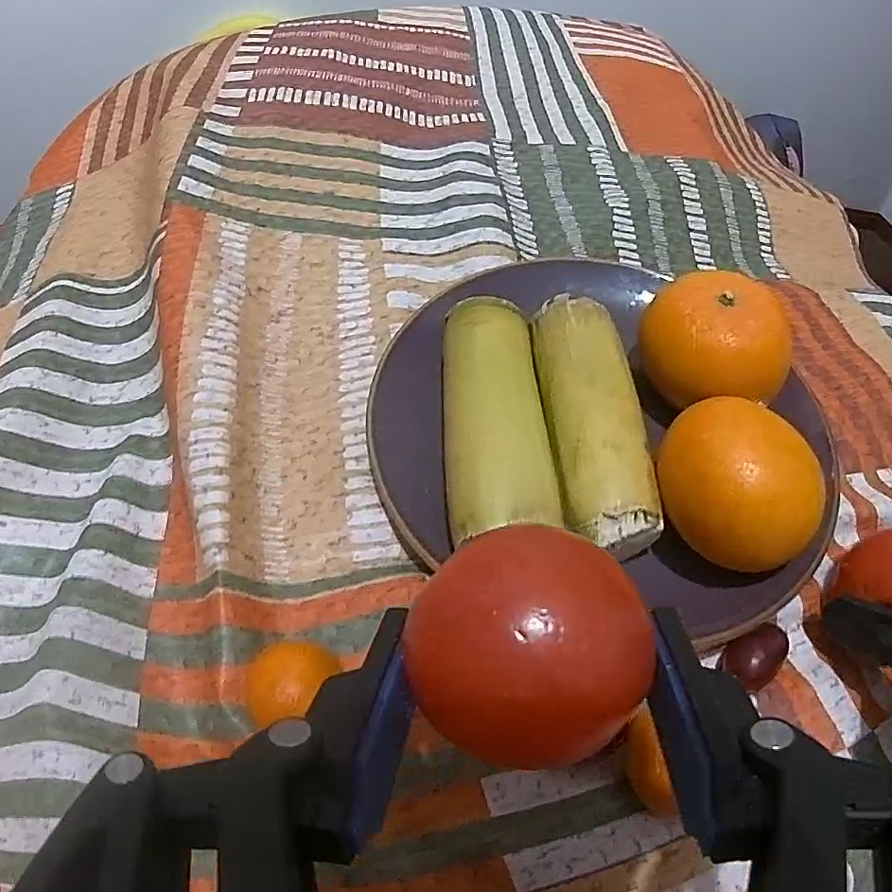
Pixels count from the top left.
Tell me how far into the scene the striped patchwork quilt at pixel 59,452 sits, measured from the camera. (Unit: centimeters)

around 18.9 cm

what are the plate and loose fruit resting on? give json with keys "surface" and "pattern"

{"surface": "fabric cover", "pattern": "striped patchwork"}

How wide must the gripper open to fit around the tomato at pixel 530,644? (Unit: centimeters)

around 4.4 cm

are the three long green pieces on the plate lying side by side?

there are only two, but yes, side by side

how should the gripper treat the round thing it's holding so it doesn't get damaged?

hold it with a gentle, even squeeze so the smooth skin doesn't split or bruise.

